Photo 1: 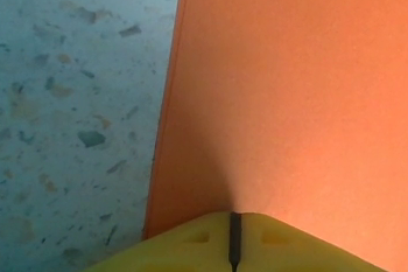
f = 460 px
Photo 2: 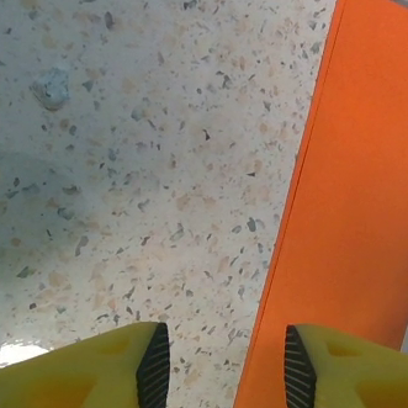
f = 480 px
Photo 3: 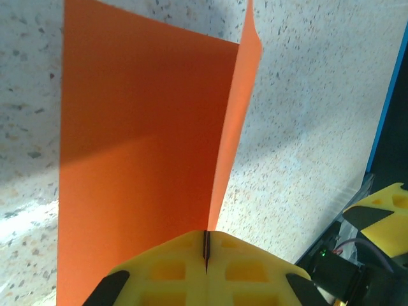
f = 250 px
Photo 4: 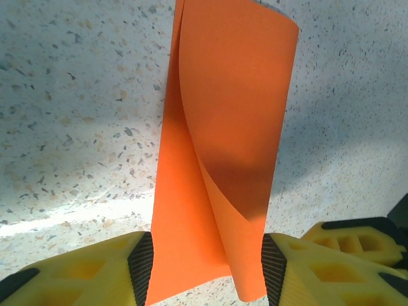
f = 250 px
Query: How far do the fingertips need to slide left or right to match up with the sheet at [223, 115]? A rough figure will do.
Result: Right: 1 centimetre
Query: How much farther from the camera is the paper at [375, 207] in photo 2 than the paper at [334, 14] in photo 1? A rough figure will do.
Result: 9 centimetres
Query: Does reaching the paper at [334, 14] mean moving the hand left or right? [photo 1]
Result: Right
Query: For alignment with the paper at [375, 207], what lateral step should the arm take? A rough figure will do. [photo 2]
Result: Right: 6 centimetres
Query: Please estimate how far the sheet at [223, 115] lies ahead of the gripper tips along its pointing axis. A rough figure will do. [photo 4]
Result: Approx. 8 centimetres
